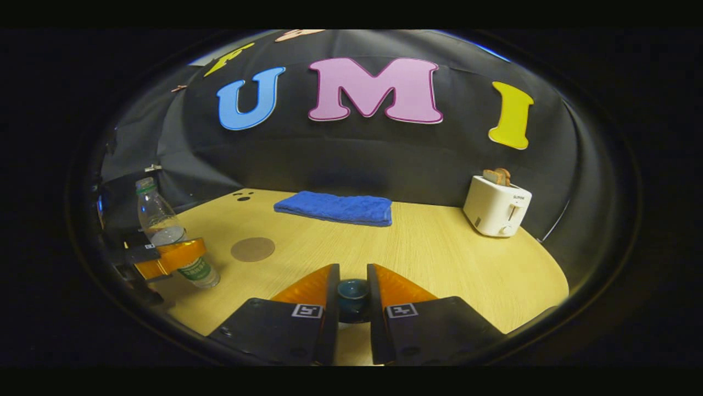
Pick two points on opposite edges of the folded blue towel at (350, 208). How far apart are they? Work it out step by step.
Physical size: about 33.1 cm
Edges: (278, 201), (391, 213)
Apparent size = sqrt((391 - 278)^2 + (213 - 201)^2) = 114 px
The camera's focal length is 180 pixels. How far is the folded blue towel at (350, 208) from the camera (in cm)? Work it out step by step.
Depth = focal length * physical size / apparent size = 180 * 33.1 / 114 = 52.3 cm
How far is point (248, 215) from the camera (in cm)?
44.8
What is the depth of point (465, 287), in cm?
21.6
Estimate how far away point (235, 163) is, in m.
0.625
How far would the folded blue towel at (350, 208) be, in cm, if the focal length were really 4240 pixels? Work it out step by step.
Depth = focal length * physical size / apparent size = 4240 * 33.1 / 114 = 1231.1 cm
